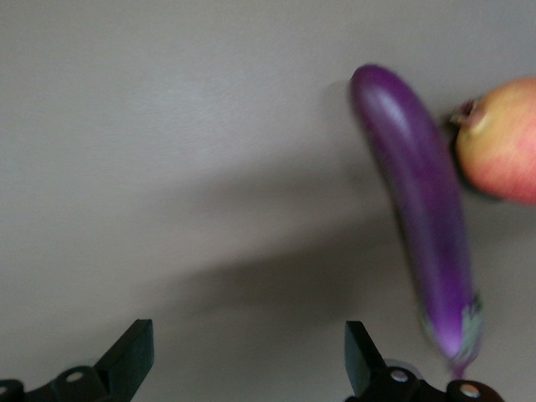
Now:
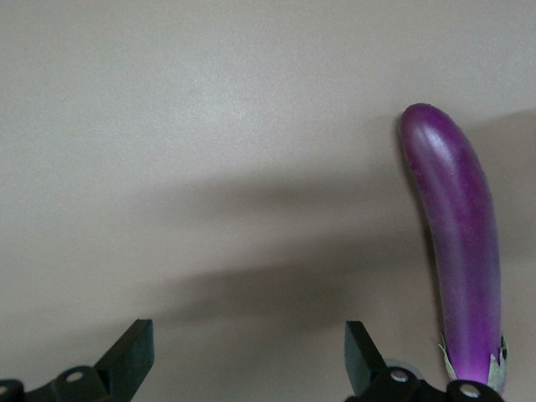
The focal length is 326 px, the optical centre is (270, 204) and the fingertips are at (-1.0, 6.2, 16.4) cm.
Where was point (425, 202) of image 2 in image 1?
[385, 164]
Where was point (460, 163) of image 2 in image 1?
[410, 119]
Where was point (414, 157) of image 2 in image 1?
[367, 117]
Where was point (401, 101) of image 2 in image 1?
[351, 65]
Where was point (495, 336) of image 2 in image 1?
[466, 289]
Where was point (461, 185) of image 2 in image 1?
[414, 140]
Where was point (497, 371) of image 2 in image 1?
[471, 324]
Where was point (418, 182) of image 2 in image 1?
[374, 145]
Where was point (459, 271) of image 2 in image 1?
[424, 228]
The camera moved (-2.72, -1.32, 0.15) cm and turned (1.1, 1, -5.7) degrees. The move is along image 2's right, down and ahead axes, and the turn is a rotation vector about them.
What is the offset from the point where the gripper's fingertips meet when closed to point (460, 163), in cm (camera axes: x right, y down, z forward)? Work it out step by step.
Same point in image 1: (410, 119)
Lens distortion: small
Without the rotation = (410, 119) rotated by (-1.1, -1, 5.7) degrees = (410, 140)
Parallax in x = 410 - 460 = -50 px
Pixels from centre = 410 - 270 = 140 px
Depth = (focal length * move right - pixels from centre * move ahead) / parallax = (326 * (-2.72) - 140 * 0.15) / (-50) = (-886.72 - 21) / (-50) = -907.72 / (-50) = 18.2 cm
Right of the camera = (x - centre x) * depth / focal length = (460 - 270) * 18.2 / 326 = 10.6 cm
Down from the camera = (y - centre y) * depth / focal length = (163 - 204) * 18.2 / 326 = -2.3 cm
From the fingertips = (right, down, depth) - fingertips = (10.6, -2.3, 18.2) - (-1.0, 6.2, 16.4) = (11.6, -8.5, 1.8) cm
Would the fingertips close on that exact spot? no
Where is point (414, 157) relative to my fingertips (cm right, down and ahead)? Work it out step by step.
Same point in image 1: (367, 117)
Lens distortion: small
Without the rotation = (367, 117) rotated by (-1.1, -1, 5.7) degrees = (368, 134)
Parallax in x = 368 - 414 = -46 px
Pixels from centre = 368 - 270 = 98 px
Depth = (focal length * move right - pixels from centre * move ahead) / parallax = (326 * (-2.72) - 98 * 0.15) / (-46) = (-886.72 - 14.7) / (-46) = -901.42 / (-46) = 19.6 cm
Right of the camera: about 8.8 cm
Down from the camera: about -2.9 cm
From the fingertips = (right, down, depth) - fingertips = (8.8, -2.9, 19.6) - (-1.0, 6.2, 16.4) = (9.8, -9.1, 3.2) cm
Would the fingertips close on that exact spot? no
